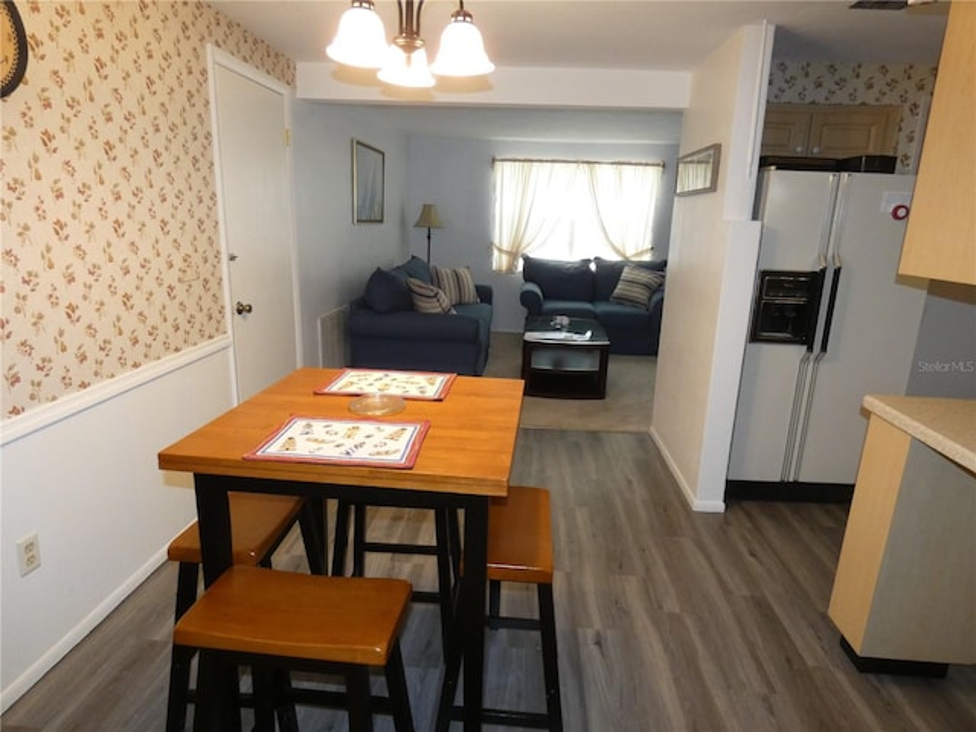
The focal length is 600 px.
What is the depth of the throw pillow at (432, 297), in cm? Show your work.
Opposite edges: (409, 289), (452, 305)
Actual span: about 37.2 cm
Apparent span = sqrt((452 - 409)^2 + (305 - 289)^2) = 46 px
Depth = focal length * actual span / apparent span = 600 * 37.2 / 46 = 485.2 cm
